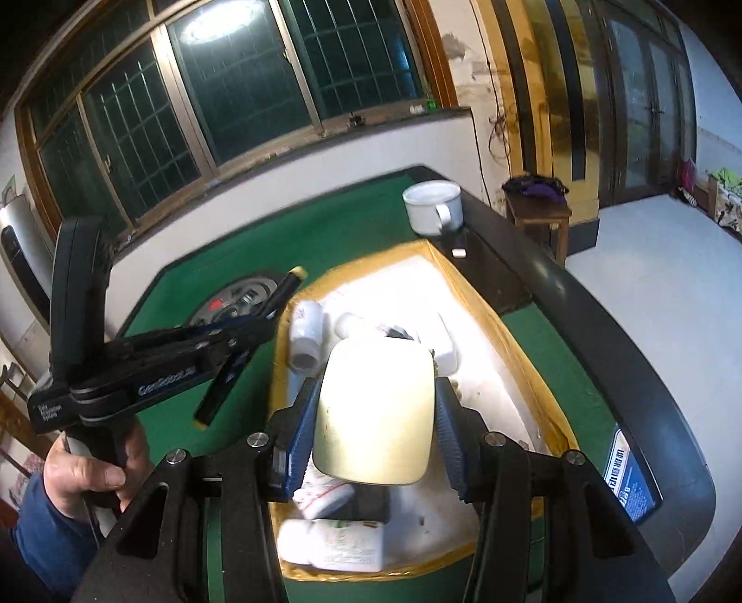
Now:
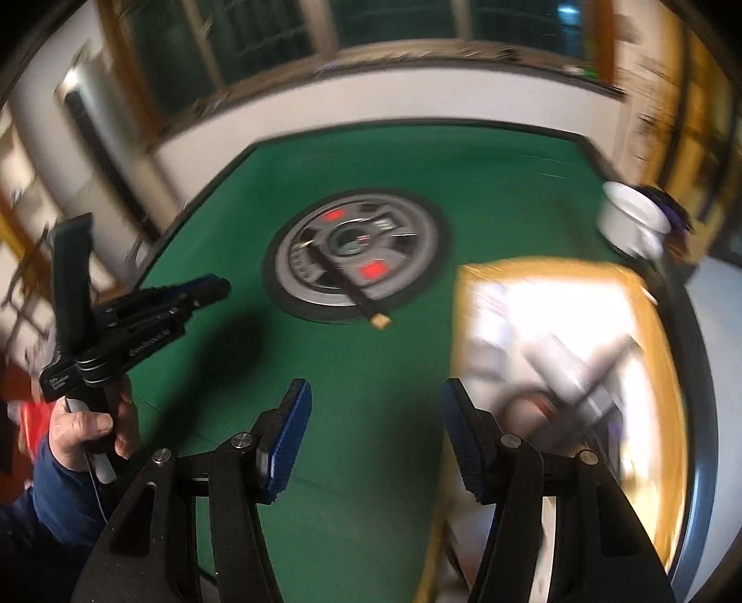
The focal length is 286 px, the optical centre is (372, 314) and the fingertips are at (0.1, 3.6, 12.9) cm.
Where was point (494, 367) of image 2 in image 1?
[306, 353]
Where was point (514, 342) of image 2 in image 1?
[328, 327]
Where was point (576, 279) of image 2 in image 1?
[380, 268]
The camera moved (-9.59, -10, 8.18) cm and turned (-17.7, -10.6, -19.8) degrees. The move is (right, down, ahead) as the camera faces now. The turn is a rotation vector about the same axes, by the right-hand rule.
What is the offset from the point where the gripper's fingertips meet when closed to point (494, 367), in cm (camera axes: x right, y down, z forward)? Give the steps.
Same point in image 1: (306, 353)
Lens distortion: too large to triangulate
Estimated depth ≈ 19.3 cm
Right of the camera ≈ 8.9 cm
Down from the camera ≈ 3.9 cm
Offset = (right, down, depth) - fingertips = (8.9, 3.9, 19.3) - (0.1, 3.6, 12.9) = (8.8, 0.3, 6.4) cm
Between the fingers? no
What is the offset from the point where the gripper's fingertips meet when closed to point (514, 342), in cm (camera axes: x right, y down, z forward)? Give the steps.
Same point in image 1: (328, 327)
Lens distortion: too large to triangulate
Estimated depth ≈ 21.1 cm
Right of the camera ≈ 11.6 cm
Down from the camera ≈ 2.3 cm
Offset = (right, down, depth) - fingertips = (11.6, 2.3, 21.1) - (0.1, 3.6, 12.9) = (11.5, -1.3, 8.2) cm
Between the fingers? no
